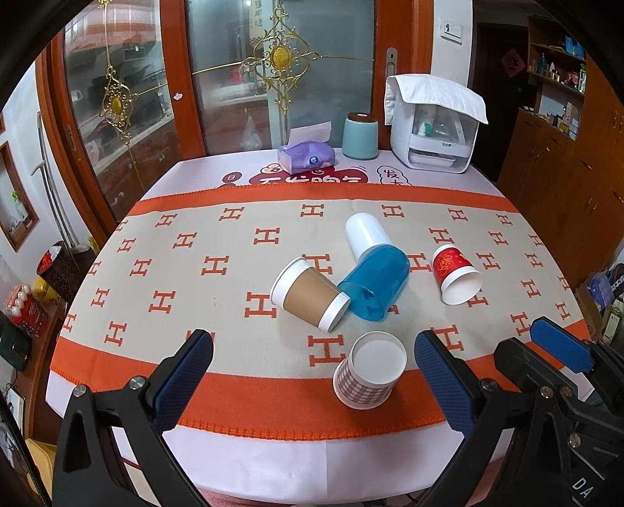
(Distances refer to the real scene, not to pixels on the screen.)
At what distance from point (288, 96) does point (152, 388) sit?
0.847 metres

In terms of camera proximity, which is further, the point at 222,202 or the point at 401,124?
the point at 401,124

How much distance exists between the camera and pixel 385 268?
309 mm

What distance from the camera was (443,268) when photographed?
323mm

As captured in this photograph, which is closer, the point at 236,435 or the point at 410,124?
the point at 236,435

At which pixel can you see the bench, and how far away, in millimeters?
[234,371], 272 millimeters

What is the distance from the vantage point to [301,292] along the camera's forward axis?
11.29 inches

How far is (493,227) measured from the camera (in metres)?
0.463

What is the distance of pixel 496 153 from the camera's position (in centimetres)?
172.2

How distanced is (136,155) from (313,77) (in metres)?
1.241

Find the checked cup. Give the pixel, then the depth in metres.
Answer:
(368, 371), 0.194 metres

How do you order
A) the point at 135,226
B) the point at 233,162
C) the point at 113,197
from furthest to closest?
the point at 113,197 > the point at 233,162 > the point at 135,226

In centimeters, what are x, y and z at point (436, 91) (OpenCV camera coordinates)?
(33.9, -46.7, 45.6)

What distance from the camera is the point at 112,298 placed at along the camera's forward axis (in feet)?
1.115

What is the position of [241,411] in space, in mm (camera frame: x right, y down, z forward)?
(-82, 173, 237)

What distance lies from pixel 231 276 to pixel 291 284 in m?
0.139

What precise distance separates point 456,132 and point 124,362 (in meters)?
0.950

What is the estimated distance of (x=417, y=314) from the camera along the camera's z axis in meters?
0.323

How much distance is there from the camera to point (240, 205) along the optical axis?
1.695ft
